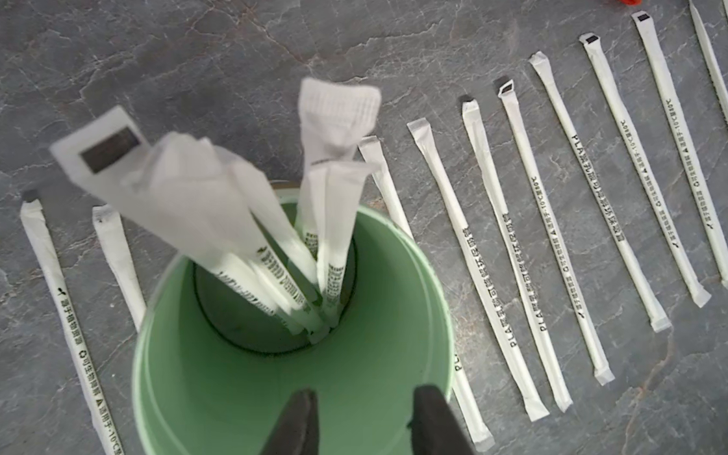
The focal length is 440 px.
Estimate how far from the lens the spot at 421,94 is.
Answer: 0.308 m
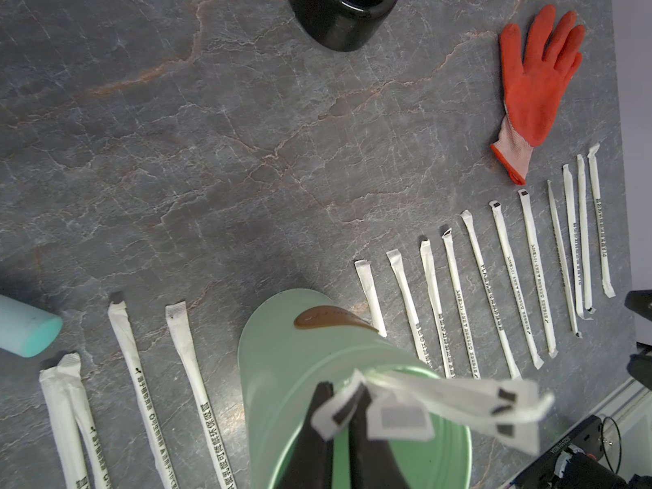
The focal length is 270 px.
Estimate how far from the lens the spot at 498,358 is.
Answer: 0.357 m
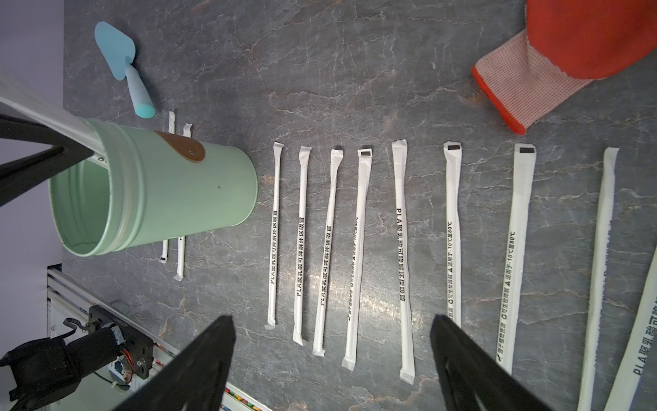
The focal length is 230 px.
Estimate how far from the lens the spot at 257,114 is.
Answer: 0.303 m
